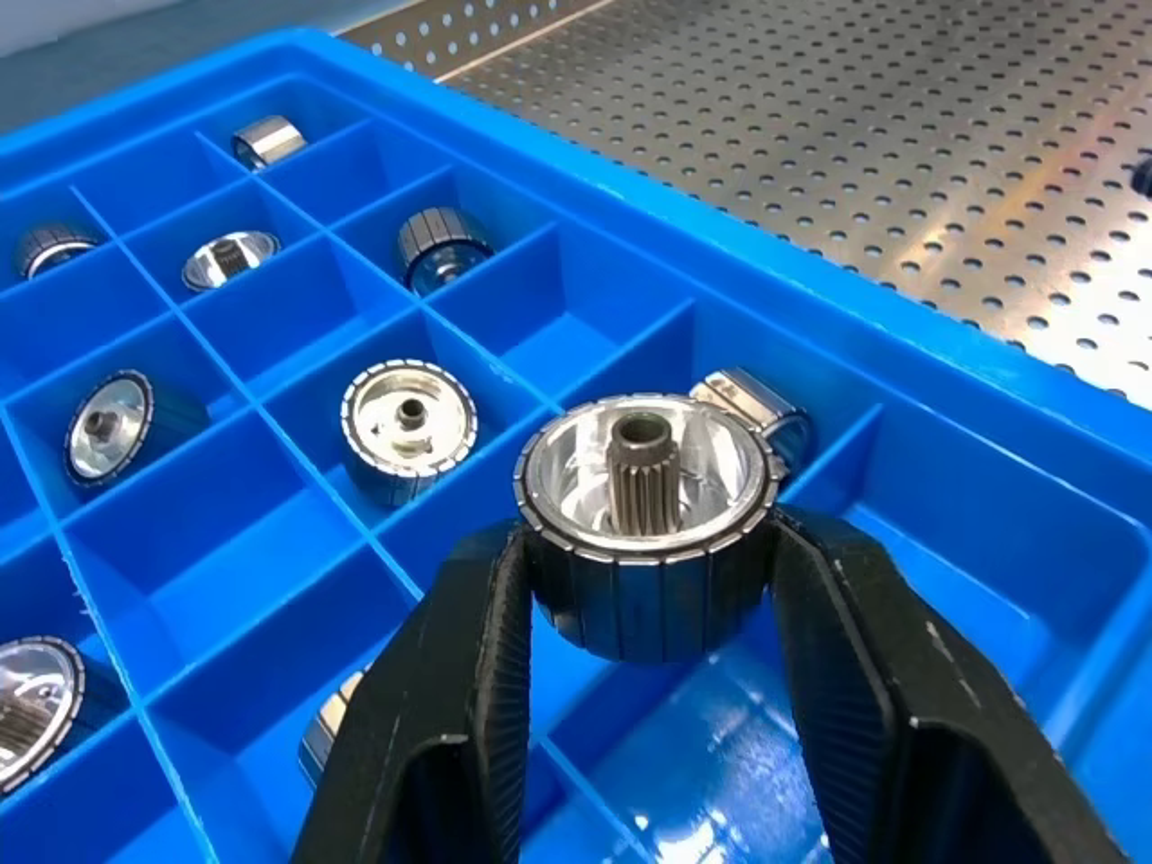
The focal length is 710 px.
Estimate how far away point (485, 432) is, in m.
0.188
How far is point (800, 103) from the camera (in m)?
0.339
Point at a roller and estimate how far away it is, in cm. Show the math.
Pixel: (643, 526)
Edges: (649, 396), (649, 661)
Apparent span = 661 − 396 = 265 px
Actual span ≈ 3.7 cm
Depth = focal length × actual span / apparent span = 710 × 3.7 / 265 = 9.9 cm
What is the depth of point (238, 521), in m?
0.187
